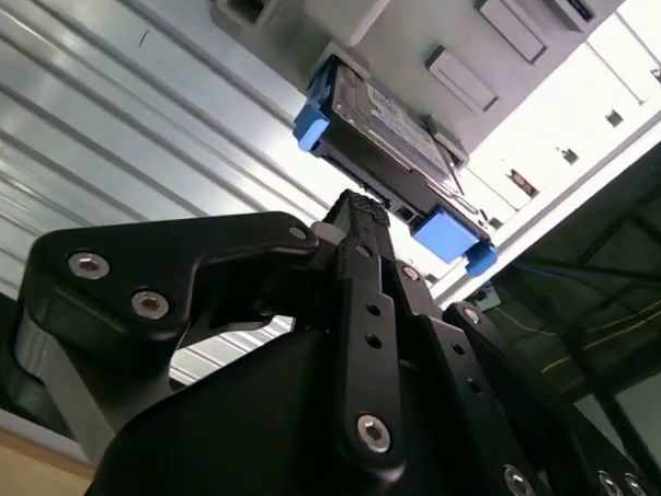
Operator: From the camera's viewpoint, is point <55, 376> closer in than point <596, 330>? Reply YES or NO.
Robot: YES
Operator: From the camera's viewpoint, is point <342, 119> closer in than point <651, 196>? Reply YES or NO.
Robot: YES
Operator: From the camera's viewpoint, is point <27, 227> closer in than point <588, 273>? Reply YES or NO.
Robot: YES
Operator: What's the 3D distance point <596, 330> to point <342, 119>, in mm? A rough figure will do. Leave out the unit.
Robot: 1591
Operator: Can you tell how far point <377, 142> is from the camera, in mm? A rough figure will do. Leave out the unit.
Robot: 192
